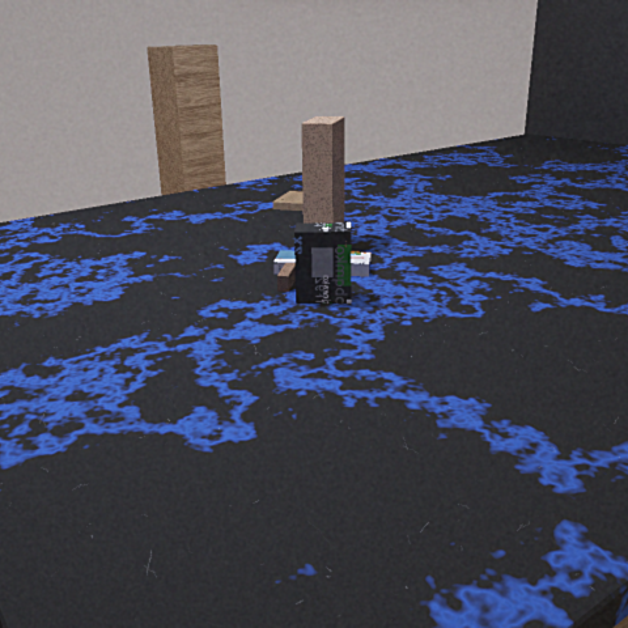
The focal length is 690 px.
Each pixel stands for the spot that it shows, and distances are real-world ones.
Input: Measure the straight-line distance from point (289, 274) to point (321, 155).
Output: about 191 mm
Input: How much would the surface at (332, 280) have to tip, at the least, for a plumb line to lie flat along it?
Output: about 0°
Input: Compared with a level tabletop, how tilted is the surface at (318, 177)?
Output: about 90°
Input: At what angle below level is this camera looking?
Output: about 23°
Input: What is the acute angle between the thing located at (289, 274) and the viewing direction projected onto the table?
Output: about 10°
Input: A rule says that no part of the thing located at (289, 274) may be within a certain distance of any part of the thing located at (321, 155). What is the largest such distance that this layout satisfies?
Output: about 105 mm
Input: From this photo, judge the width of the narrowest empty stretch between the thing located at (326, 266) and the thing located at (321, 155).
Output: about 150 mm
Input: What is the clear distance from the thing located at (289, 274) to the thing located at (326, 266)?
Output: about 11 mm
